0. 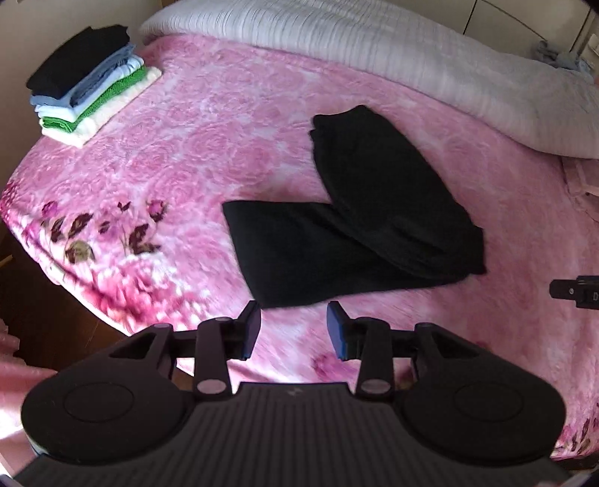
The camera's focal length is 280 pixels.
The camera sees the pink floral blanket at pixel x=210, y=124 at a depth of 22 inches.
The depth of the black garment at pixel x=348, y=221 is 17 inches.
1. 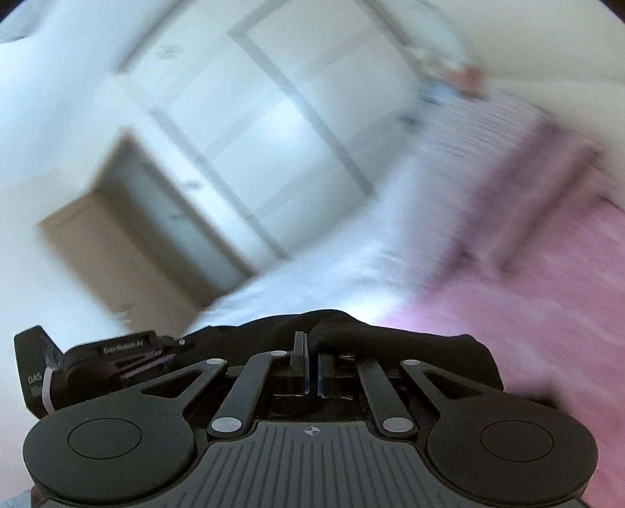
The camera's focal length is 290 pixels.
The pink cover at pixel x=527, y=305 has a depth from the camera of 20 inches.
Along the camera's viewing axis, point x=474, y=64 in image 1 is 40 inches out.
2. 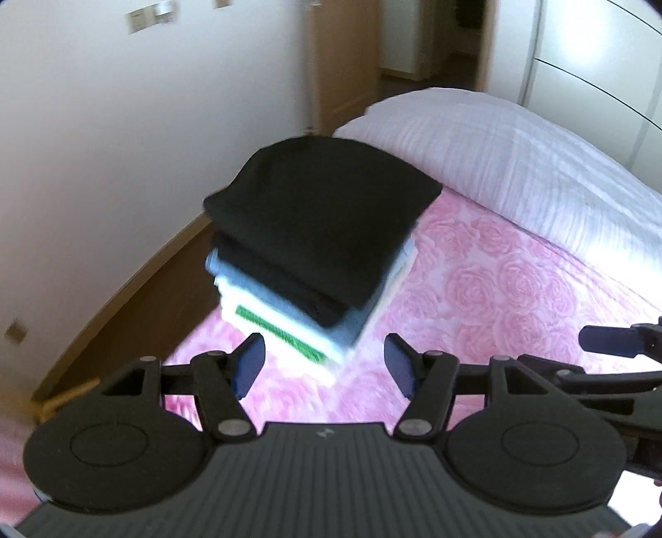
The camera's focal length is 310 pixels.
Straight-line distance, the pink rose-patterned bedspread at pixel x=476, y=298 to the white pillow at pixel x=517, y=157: 16 inches.
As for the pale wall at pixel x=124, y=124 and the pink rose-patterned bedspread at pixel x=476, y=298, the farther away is the pale wall.
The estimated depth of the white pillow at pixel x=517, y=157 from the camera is 26 inches.
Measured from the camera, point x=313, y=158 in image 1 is 80 inches away.
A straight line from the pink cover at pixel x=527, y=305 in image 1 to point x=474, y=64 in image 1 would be 49 inches long.
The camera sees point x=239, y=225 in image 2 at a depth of 15 inches.
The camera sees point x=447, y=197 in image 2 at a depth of 30 inches.
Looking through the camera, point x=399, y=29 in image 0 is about 27 inches away.
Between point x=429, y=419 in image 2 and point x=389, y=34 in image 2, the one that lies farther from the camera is point x=389, y=34 in image 2.
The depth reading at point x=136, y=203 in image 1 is 89 inches.
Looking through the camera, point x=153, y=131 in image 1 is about 76 inches away.
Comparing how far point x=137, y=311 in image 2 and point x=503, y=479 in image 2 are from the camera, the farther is point x=137, y=311 in image 2.
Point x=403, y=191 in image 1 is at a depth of 37 inches.
